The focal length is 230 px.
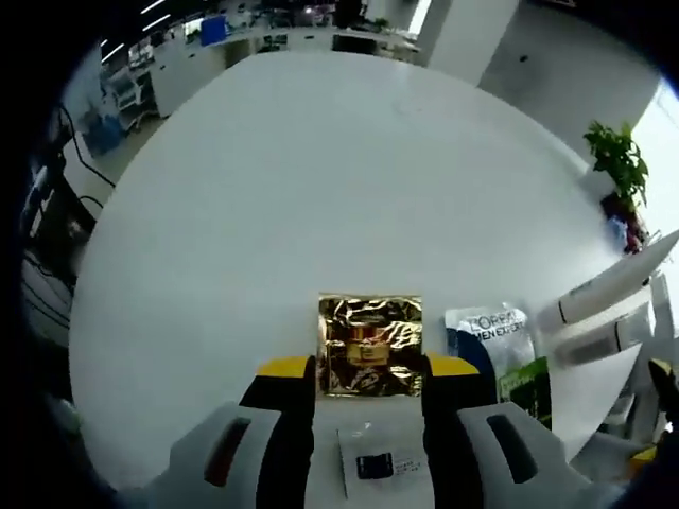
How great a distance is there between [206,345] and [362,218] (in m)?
0.16

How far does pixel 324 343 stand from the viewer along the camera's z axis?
121 millimetres

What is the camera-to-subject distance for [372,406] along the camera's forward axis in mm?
123

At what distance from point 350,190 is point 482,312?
16.1 centimetres

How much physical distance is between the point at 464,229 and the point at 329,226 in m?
0.13

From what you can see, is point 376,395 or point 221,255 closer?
point 376,395

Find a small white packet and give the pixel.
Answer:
(373,464)

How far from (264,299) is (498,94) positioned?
342.3 cm

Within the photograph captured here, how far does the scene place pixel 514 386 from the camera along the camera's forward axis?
0.447 feet

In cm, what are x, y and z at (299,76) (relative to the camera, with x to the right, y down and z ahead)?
(-13.7, -40.3, 35.3)

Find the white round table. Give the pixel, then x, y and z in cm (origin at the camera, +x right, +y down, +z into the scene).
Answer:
(318, 181), at (-4.1, -7.6, 20.2)

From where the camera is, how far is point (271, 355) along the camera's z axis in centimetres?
12.8

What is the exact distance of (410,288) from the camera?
0.17m

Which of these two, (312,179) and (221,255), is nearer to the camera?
(221,255)

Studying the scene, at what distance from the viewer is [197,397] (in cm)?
10.0

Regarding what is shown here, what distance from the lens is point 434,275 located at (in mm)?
178

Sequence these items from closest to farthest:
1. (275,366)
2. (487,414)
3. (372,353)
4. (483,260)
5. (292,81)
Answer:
1. (487,414)
2. (275,366)
3. (372,353)
4. (483,260)
5. (292,81)

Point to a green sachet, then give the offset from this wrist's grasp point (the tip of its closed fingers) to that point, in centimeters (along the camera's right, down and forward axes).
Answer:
(528, 383), offset (15.3, 6.0, 1.4)

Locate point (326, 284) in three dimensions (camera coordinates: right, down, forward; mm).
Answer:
(-25, 16, 157)

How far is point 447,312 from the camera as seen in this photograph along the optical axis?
0.16 m

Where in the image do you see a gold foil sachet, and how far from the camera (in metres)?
[369, 341], 0.121 metres
